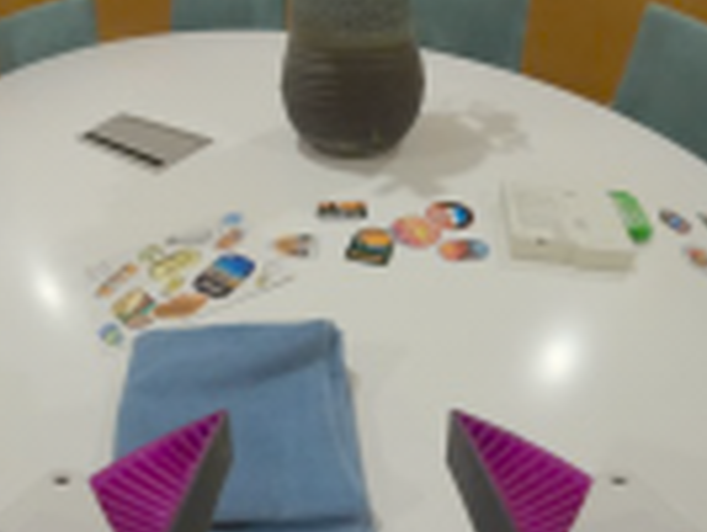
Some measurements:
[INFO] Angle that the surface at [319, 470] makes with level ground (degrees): 6 degrees
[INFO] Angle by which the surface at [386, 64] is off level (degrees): 75 degrees
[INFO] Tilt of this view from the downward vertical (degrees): 49 degrees
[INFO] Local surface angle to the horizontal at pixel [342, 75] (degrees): 75 degrees
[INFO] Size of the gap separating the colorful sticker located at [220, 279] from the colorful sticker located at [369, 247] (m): 0.10 m
